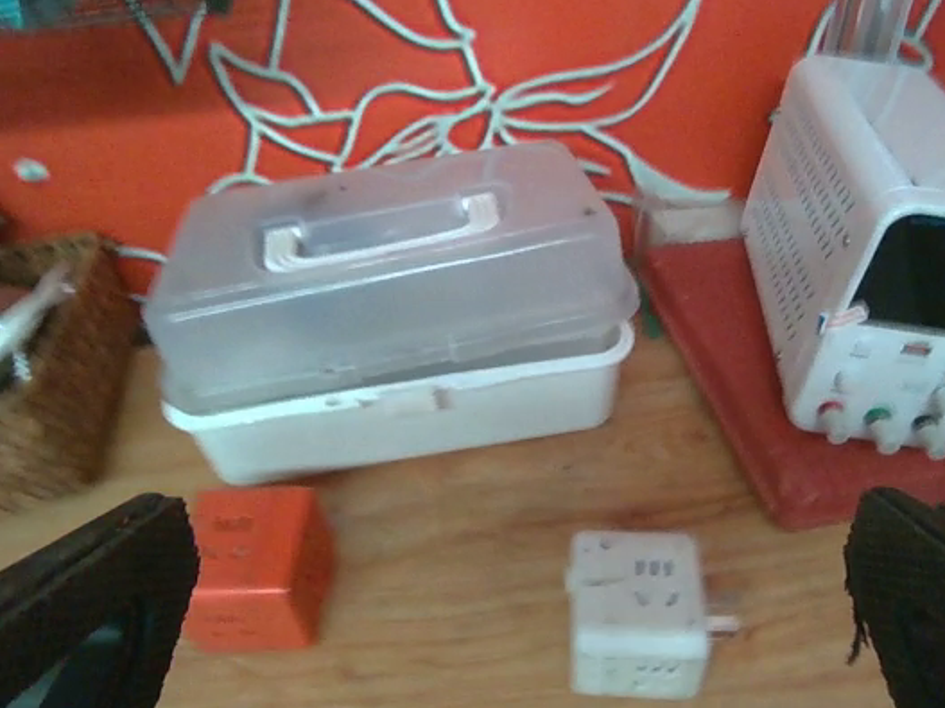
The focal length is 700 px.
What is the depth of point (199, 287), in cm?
35.8
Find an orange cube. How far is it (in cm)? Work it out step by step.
Pixel: (262, 538)
Endpoints: (258, 488), (258, 649)
Span in the image = 649 - 488 = 161 px
True span ≈ 7.7 cm
Distance = focal length × true span / span in the image = 700 × 7.7 / 161 = 33.5 cm
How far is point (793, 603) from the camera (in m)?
0.355
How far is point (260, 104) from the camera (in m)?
0.477
